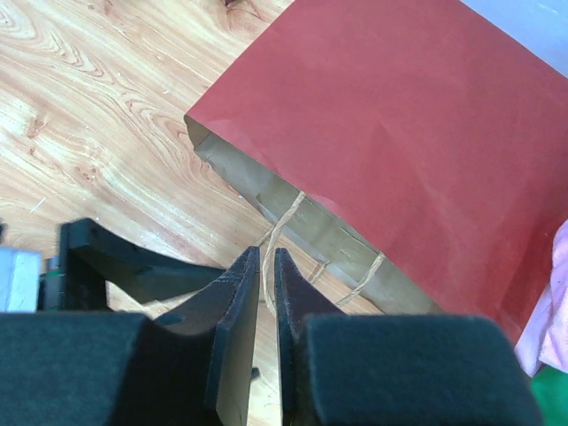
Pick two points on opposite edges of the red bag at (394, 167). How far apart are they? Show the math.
Real size ~ 27.7 cm
Edges: (327, 259), (497, 29)
Size in pixels = sqrt((497 - 327)**2 + (259 - 29)**2) = 286 px
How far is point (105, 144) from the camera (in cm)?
41.5
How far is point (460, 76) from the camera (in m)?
0.298
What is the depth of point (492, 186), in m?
0.269
